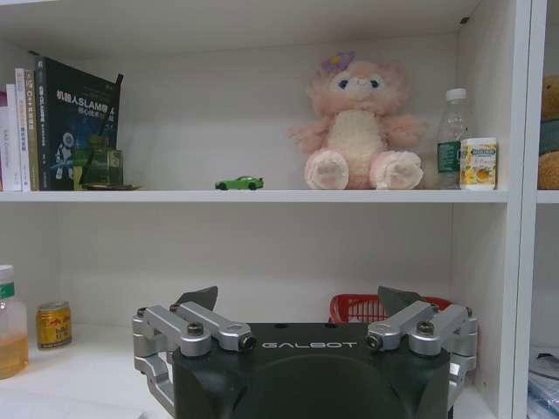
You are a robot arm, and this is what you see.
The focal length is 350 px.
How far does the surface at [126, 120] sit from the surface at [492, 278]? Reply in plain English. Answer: The distance from the surface at [492, 278] to the surface at [126, 120] is 33.0 inches.
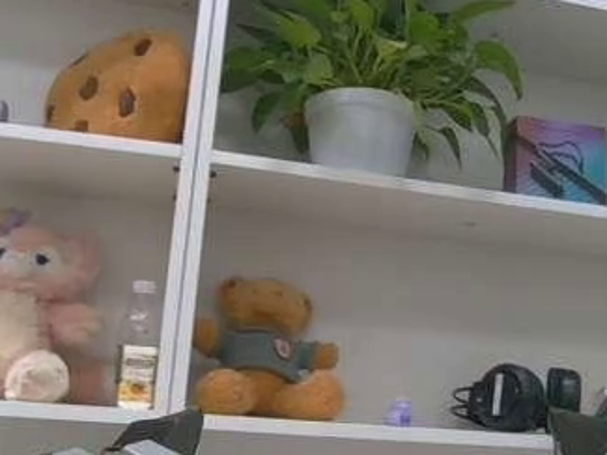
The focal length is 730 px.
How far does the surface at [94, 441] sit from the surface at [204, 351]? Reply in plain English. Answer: The distance from the surface at [204, 351] to the surface at [94, 441] is 8.5 inches.
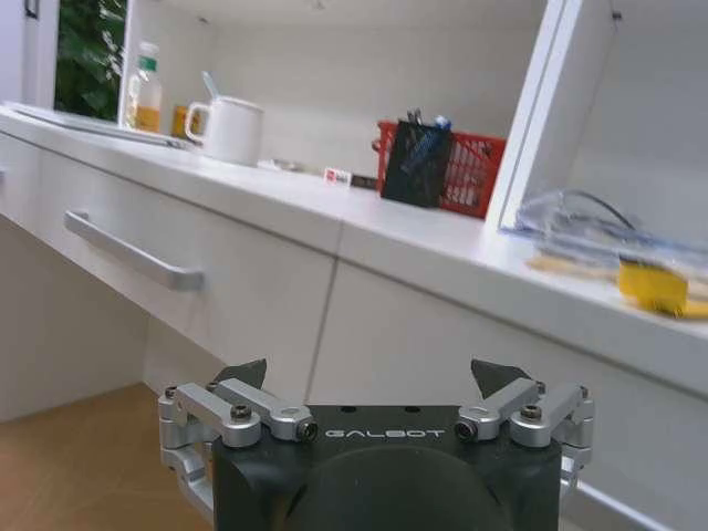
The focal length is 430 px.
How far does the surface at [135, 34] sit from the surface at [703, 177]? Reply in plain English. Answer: The distance from the surface at [703, 177] to the surface at [135, 34] is 47.1 inches.
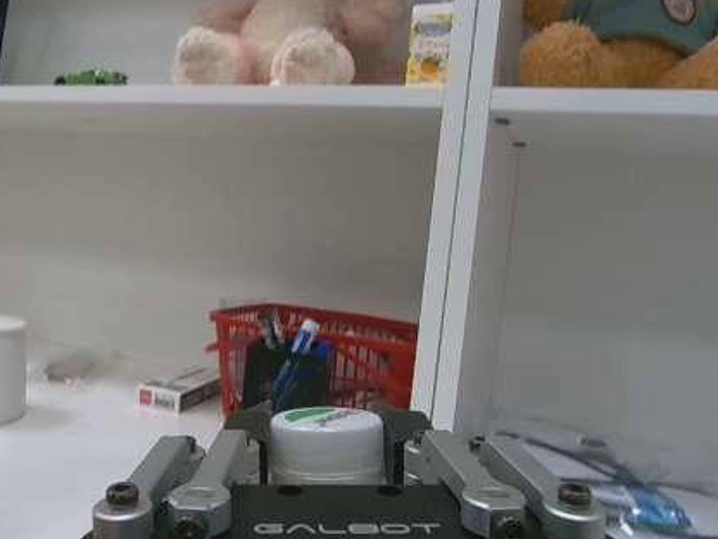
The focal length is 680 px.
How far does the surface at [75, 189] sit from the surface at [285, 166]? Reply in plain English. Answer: The distance from the surface at [285, 166] to the surface at [75, 189] is 14.0 inches.
